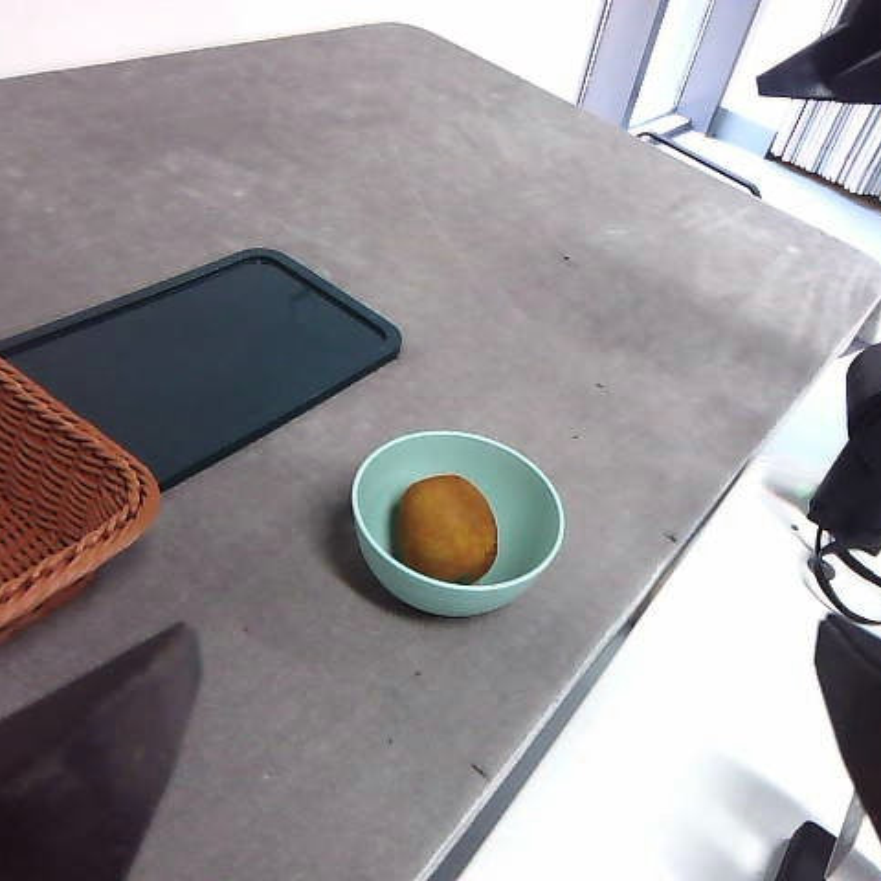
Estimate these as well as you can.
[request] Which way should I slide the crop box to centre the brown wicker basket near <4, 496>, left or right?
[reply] Left.
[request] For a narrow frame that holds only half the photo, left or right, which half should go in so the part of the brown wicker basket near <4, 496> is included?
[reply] Left.
